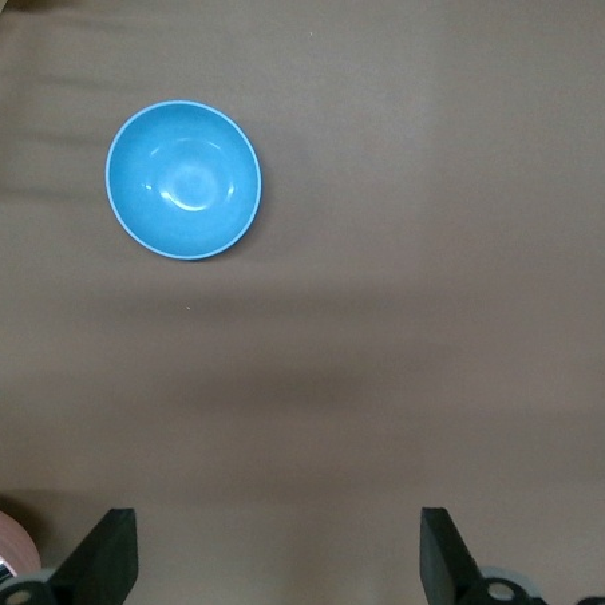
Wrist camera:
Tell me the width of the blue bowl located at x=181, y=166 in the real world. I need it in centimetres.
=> 13.5 centimetres
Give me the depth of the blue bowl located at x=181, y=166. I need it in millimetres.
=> 484 millimetres
